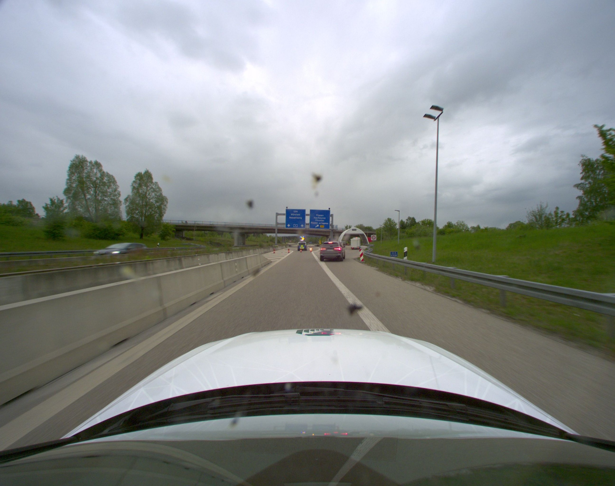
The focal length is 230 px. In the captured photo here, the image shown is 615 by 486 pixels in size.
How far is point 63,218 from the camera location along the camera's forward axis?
29.7 m

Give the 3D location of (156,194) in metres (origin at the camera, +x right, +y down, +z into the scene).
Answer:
(-33.34, -10.03, 49.56)

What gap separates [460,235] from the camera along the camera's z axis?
28.8 metres

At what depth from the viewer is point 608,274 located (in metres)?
7.48

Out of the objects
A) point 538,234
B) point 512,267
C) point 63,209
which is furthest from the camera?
point 63,209

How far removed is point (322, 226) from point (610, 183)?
50.3 meters

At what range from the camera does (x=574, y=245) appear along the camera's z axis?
1172cm

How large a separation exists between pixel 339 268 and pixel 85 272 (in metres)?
11.3

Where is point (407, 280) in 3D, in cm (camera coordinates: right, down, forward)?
(393, 159, 950)

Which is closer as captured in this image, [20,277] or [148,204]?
[20,277]

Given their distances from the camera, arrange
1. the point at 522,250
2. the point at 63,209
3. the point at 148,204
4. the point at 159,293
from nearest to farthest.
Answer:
the point at 159,293 → the point at 522,250 → the point at 63,209 → the point at 148,204

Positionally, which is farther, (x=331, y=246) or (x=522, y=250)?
(x=331, y=246)

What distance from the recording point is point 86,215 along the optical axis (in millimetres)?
38057

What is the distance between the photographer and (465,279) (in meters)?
6.49

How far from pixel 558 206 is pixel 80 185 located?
67.4 m

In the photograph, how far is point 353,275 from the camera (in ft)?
36.2

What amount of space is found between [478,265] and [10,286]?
57.5 ft

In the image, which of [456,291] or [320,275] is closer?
[456,291]

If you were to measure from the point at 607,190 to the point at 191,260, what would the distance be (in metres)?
22.2

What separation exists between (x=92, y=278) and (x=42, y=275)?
55.2 inches

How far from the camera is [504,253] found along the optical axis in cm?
1421

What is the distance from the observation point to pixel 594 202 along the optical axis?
29.6m

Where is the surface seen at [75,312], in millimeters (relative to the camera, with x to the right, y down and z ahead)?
(-3062, 911, 2985)
